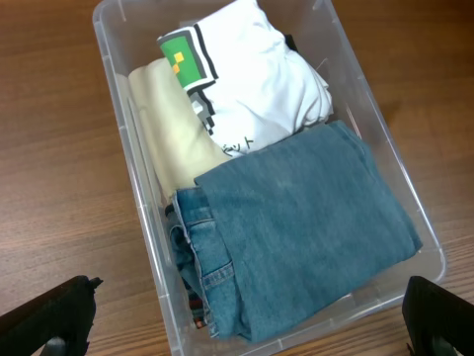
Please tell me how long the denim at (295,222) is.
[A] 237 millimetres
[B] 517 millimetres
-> A
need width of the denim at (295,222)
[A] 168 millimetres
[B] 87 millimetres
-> A
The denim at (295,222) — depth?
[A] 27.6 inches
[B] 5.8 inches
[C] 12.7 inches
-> C
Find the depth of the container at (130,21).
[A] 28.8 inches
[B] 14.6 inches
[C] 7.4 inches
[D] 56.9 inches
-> B
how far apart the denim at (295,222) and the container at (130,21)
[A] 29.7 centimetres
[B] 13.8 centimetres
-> A
